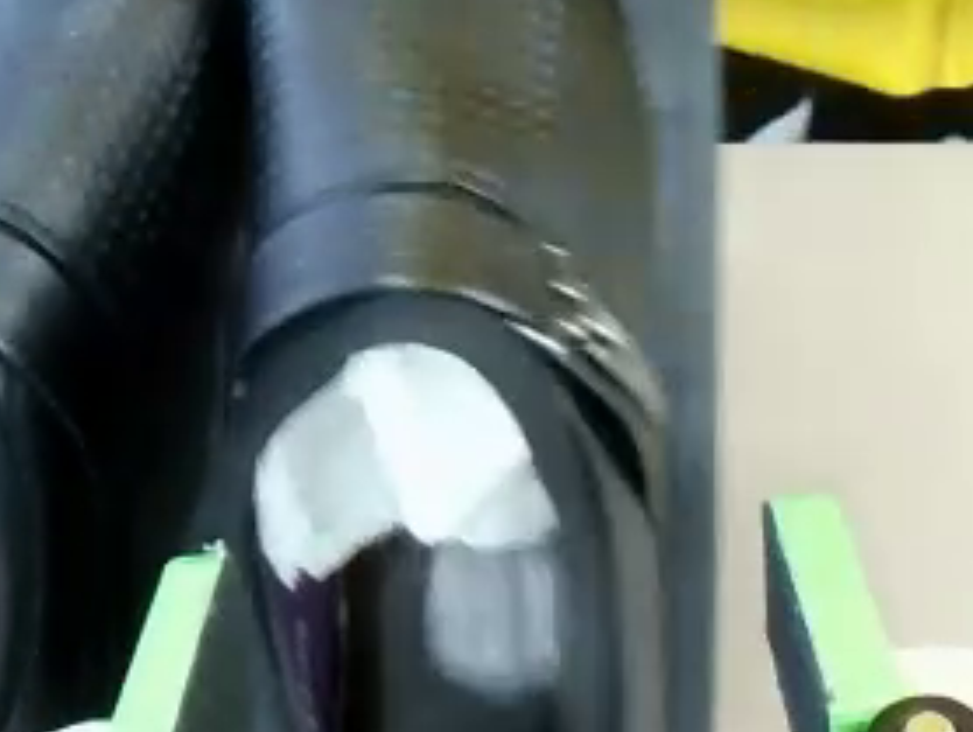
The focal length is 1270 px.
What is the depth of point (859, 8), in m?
0.526
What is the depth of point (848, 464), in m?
0.365
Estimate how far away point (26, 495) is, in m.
0.220
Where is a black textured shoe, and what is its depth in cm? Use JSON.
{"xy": [449, 401], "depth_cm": 20.7}
